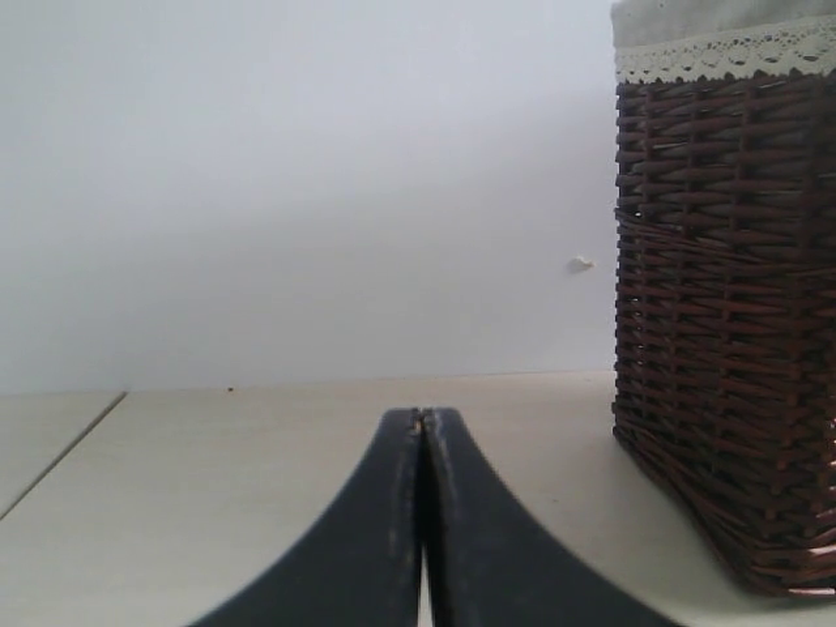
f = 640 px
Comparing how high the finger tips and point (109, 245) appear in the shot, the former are lower.
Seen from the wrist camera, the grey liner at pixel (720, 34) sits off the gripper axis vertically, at 7.5 centimeters up.
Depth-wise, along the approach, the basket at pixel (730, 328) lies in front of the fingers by 24.3 centimeters.
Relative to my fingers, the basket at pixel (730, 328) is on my right.
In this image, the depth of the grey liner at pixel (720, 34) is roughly 35.0 centimeters.
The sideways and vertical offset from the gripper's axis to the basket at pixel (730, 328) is 18.2 centimeters right and 8.4 centimeters down.
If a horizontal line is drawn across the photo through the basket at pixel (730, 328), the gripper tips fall below it.
